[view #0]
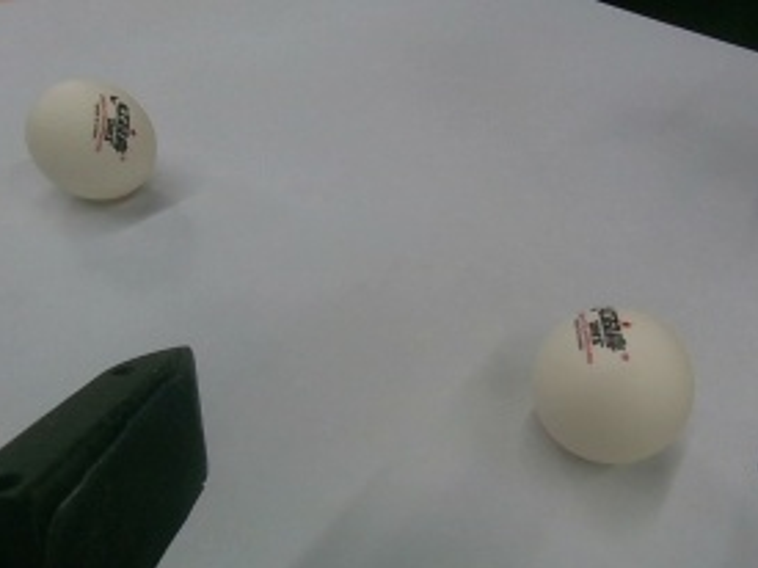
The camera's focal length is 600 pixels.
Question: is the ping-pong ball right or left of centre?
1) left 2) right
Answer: 2

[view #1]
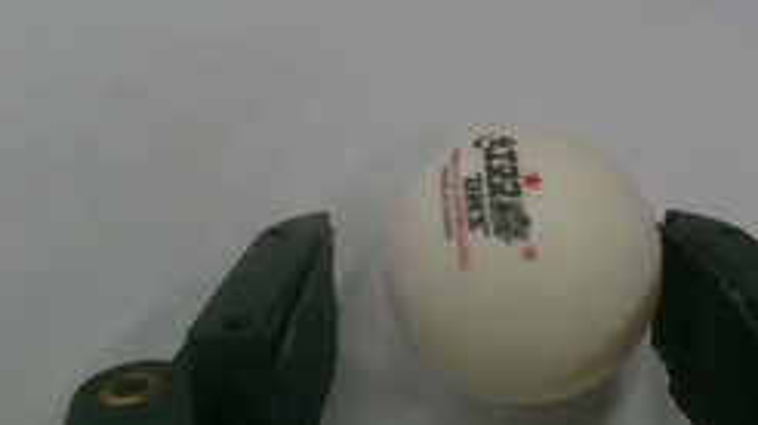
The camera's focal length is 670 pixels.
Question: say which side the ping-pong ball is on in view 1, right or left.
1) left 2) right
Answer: 2

